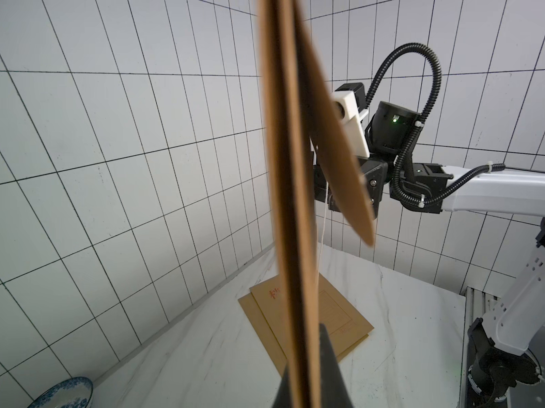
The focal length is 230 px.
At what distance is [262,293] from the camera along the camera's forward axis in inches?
29.44

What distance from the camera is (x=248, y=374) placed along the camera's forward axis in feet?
1.782

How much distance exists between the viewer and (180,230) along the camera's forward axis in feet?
2.304

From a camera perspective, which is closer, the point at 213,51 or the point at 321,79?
the point at 321,79

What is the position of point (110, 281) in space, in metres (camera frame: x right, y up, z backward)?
(-0.378, -0.172, -0.600)

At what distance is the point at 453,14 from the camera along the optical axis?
48.0cm

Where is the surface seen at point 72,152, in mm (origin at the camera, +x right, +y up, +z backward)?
(-383, 94, -503)

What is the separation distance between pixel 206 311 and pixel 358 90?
27.33 inches

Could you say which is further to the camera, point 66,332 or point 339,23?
point 339,23

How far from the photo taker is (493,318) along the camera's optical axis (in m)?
0.387

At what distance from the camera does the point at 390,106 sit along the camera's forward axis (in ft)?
0.980

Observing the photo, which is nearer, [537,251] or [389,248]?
[537,251]

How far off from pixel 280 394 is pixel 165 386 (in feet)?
2.093

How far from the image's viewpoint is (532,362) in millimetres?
390

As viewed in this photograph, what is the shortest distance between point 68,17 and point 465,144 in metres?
0.882

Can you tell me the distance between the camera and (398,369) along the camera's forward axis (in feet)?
1.645

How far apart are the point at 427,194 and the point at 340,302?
0.474 m

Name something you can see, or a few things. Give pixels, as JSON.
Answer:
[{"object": "bag", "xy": [293, 212]}]
